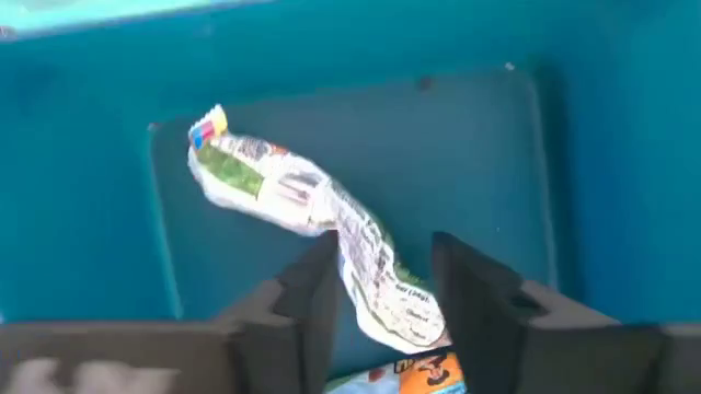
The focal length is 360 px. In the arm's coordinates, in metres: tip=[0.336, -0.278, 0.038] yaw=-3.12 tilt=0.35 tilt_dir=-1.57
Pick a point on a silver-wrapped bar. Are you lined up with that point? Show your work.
Silver-wrapped bar: at (362, 243)
Going straight down, the gripper lands at: (379, 247)
Offset right in the image ~ -0.006 m
Offset up in the image ~ 0.001 m
Image right, in the arm's axes = (cos(yaw), sin(yaw)) = (cos(-3.12), sin(-3.12)) = (-1.000, -0.022)
Image up, in the arm's axes = (-sin(yaw), cos(yaw)) = (0.022, -1.000)
Move = offset right * image right + offset up * image up = -0.006 * (-1.000, -0.022) + 0.001 * (0.022, -1.000) = (0.006, -0.001) m
New position = tip + move = (0.336, -0.278) + (0.006, -0.001) = (0.342, -0.279) m
Length of the move = sqrt(0.006**2 + (-0.001)**2) = 0.006 m
Lined up (within 0.02 m)? 0.006 < 0.02, so yes
